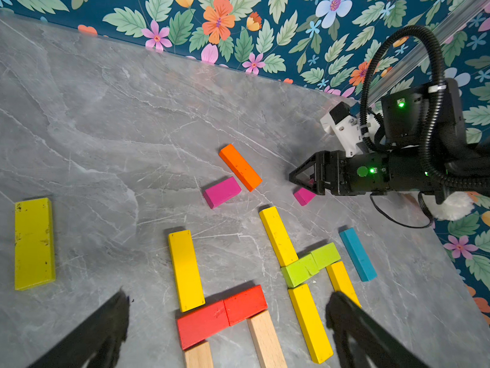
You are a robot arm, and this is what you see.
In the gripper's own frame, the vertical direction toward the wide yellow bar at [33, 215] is down.
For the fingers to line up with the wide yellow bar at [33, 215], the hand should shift 22.3 centimetres to the left.
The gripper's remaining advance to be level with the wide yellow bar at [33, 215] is 12.8 centimetres.
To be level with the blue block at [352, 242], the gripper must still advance 24.4 centimetres.
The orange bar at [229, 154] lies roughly 29.9 centimetres from the fingertips.
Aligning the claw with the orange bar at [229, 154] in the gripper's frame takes 0.7 centimetres to the left and 3.5 centimetres down.
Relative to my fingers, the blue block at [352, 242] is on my right.
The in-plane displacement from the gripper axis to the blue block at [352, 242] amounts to 22.9 centimetres to the right and 18.3 centimetres down.
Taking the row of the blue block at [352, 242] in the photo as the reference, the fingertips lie below it.
